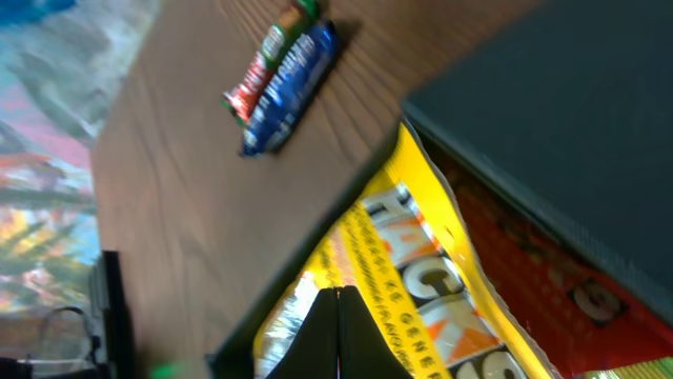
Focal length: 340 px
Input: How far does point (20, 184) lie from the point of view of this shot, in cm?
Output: 101.2
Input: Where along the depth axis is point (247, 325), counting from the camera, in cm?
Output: 18.5
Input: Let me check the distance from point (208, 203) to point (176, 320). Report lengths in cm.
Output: 13.6
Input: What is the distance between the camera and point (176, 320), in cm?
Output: 38.2
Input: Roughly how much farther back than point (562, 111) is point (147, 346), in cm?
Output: 29.4
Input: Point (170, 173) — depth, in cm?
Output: 46.7
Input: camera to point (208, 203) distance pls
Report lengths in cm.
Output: 38.7
